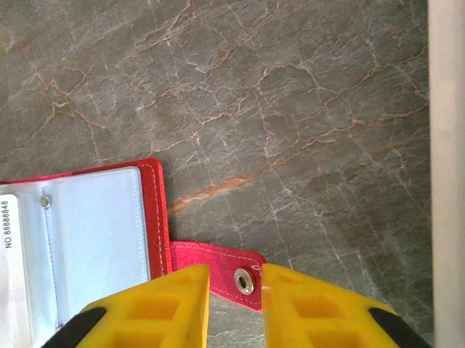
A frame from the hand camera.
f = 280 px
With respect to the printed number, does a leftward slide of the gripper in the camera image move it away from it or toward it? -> toward it
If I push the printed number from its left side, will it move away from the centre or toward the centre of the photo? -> toward the centre
